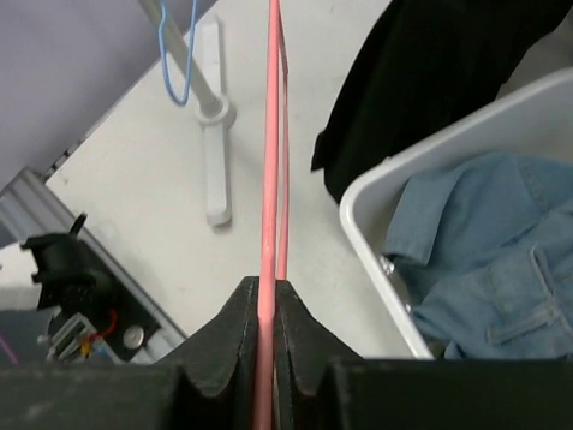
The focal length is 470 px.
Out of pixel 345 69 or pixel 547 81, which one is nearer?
pixel 547 81

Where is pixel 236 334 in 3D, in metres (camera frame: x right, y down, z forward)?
(-0.010, 0.024, 0.095)

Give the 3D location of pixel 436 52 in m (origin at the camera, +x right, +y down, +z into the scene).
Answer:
(0.114, -0.124, 0.365)

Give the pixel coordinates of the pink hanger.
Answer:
(272, 115)

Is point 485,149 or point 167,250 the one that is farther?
point 167,250

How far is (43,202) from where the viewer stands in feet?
2.452

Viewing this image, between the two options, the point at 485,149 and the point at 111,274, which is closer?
the point at 485,149

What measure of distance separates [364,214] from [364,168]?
0.045m

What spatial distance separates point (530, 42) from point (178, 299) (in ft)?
1.626

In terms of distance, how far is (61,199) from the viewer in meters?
0.745

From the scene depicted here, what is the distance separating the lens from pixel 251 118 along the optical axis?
0.715 metres

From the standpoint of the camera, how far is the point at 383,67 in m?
0.372

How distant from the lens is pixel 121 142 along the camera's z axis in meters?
0.759

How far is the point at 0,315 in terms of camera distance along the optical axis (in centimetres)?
69.1

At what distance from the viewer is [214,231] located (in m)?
0.660

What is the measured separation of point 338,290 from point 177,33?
36.9cm

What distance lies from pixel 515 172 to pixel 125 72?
0.647 meters

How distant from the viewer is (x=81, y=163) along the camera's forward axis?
76.3cm
